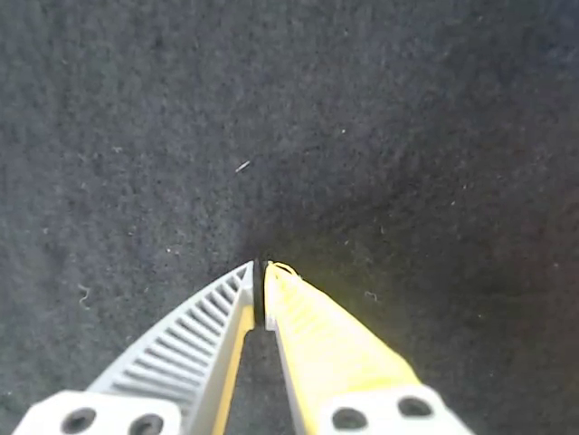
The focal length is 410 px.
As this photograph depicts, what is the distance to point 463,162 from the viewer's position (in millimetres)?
113

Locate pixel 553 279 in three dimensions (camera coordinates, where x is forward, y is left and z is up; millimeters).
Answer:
(120, -80, -20)

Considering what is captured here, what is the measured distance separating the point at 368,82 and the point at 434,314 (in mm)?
71

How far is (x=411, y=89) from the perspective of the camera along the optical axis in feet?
0.357

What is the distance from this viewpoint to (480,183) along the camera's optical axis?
0.114 m

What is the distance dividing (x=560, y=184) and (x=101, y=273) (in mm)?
134

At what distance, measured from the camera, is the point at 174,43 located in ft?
0.356

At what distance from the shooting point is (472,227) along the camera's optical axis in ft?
0.385

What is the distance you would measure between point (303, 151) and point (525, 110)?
5.9 cm

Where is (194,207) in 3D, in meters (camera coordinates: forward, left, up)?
(0.119, 0.025, 0.001)

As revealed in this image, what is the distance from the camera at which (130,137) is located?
0.378 ft

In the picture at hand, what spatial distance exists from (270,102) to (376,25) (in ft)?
0.108

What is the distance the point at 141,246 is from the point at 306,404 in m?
0.070

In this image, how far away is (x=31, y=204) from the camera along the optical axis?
0.121m

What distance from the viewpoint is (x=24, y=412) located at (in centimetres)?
14.0

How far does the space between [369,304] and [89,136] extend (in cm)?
9.5

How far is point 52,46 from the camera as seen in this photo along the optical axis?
0.110 m

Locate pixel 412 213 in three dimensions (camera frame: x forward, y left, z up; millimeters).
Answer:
(117, -38, 0)
